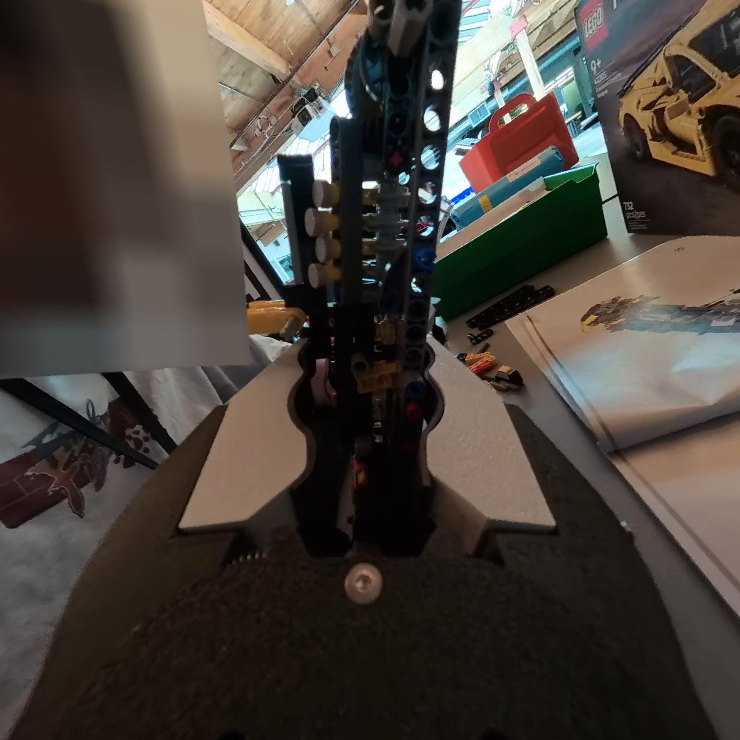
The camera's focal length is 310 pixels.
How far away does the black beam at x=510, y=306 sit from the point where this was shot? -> 43.8 centimeters.
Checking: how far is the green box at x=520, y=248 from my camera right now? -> Maybe 47.6 centimeters.
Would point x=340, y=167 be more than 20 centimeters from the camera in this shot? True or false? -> False
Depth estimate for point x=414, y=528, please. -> Close to 11.6 centimeters.
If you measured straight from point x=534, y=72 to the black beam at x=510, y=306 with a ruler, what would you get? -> That's roughly 657.4 centimeters.
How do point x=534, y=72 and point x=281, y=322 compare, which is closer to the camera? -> Looks like point x=281, y=322.
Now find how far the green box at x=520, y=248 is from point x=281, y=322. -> Straight line: 48.1 centimeters.
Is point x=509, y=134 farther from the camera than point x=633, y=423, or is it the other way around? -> Probably point x=509, y=134.
